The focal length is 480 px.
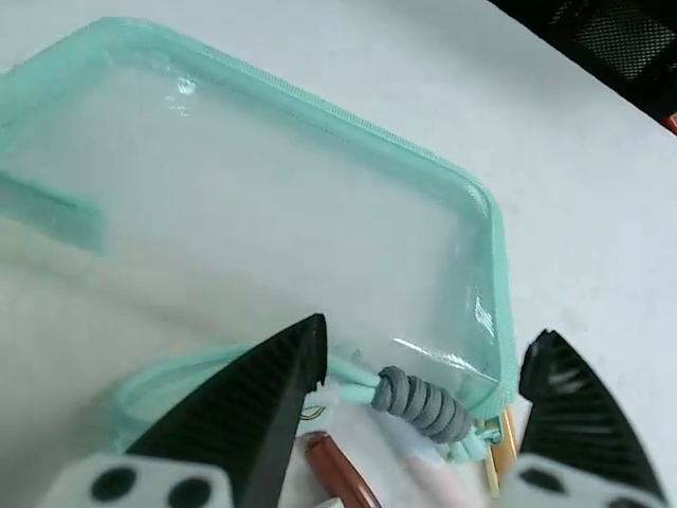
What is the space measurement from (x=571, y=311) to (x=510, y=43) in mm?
224

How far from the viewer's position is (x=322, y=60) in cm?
28.2

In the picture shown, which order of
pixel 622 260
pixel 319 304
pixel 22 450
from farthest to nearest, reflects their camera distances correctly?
pixel 622 260
pixel 319 304
pixel 22 450

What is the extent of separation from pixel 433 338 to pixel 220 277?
98 millimetres

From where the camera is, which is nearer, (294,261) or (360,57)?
(294,261)

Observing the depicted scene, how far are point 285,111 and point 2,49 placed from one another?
12.6 cm

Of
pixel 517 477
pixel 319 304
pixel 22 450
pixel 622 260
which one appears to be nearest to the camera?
pixel 517 477

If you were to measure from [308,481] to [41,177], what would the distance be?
5.98 inches

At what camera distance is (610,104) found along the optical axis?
0.381 meters

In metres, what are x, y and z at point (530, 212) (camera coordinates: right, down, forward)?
(0.108, -0.025, 0.284)

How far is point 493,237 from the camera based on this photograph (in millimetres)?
252

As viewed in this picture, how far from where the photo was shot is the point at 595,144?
0.344 metres

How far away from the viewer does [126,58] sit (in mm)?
223

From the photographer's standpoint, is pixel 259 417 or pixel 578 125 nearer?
pixel 259 417

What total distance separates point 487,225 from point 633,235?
0.396 feet

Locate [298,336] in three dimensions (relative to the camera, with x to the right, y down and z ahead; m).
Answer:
(-0.012, 0.020, 0.118)

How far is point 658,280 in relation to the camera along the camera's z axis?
0.975 feet

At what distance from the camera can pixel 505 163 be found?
0.297 metres

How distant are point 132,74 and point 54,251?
9.6 cm

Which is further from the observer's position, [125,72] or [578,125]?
[578,125]

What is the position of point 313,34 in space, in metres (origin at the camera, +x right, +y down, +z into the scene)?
(-0.021, -0.135, 0.293)

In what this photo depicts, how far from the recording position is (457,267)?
0.798 feet

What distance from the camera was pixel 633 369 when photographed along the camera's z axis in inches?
10.01
